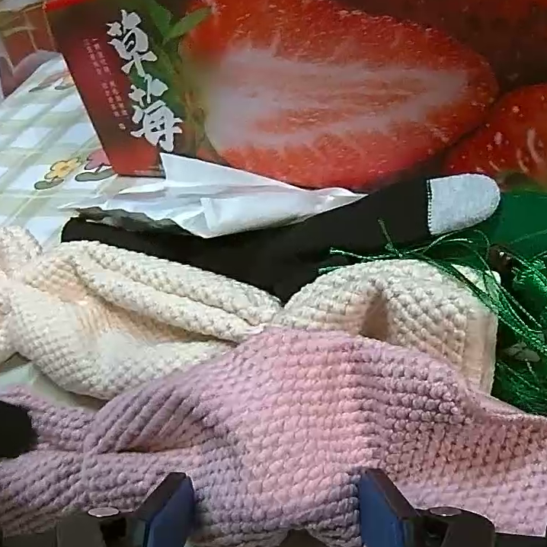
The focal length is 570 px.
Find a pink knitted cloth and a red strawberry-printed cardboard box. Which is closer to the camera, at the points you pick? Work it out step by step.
Pink knitted cloth: at (271, 425), depth ≈ 14.0 cm
Red strawberry-printed cardboard box: at (360, 46), depth ≈ 21.8 cm
Depths: 14.0 < 21.8
Closer: pink knitted cloth
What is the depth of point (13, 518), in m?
0.168
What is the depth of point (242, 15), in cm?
23.0
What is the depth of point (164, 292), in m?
0.216
